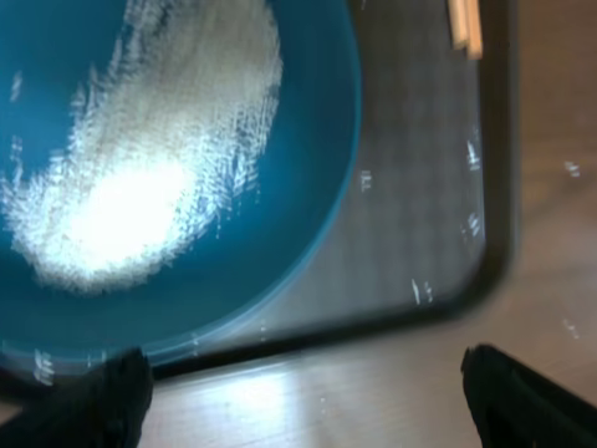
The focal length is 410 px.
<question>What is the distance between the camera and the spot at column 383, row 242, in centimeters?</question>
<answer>22.8 centimeters.</answer>
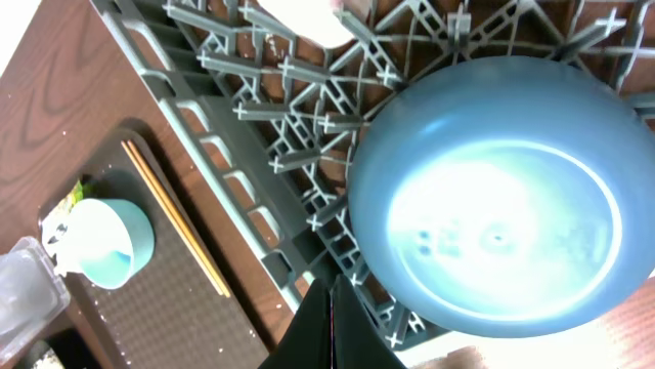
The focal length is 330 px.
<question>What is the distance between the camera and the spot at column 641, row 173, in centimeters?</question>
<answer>16.1 centimeters.</answer>
